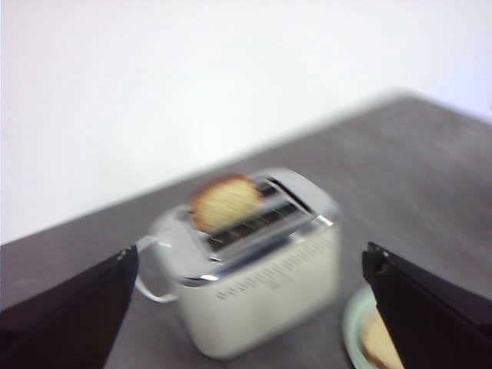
camera-nearest of the toaster and the plate = plate
the bread at [229, 199] physical width (centimeters) = 6.5
the bread at [229, 199] longest visible dimension (centimeters) = 10.4
